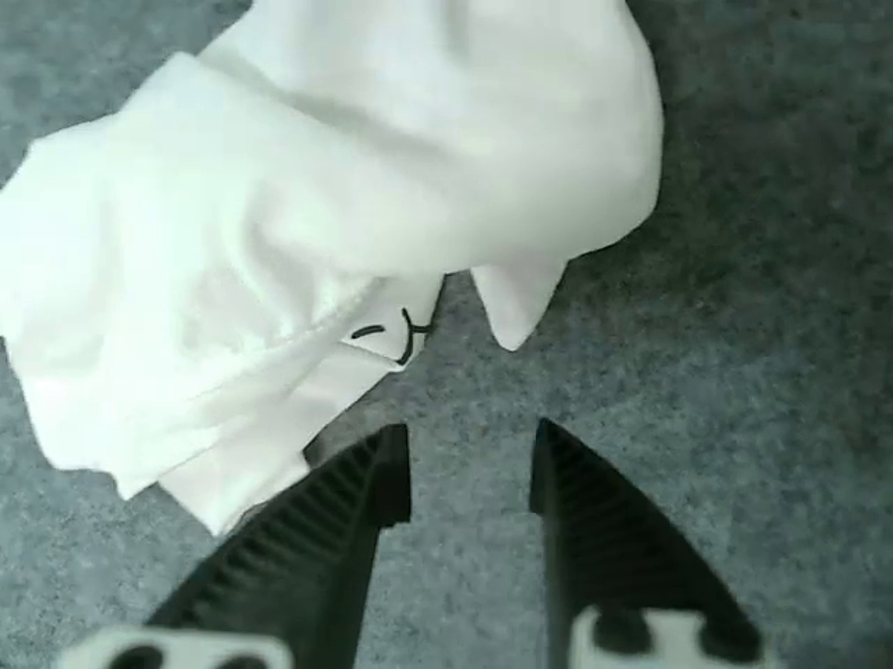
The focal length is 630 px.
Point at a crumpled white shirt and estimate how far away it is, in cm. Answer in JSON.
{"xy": [323, 195], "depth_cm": 14.9}
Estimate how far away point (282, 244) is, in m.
0.15
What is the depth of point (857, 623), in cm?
18.8
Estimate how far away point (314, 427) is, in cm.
20.5
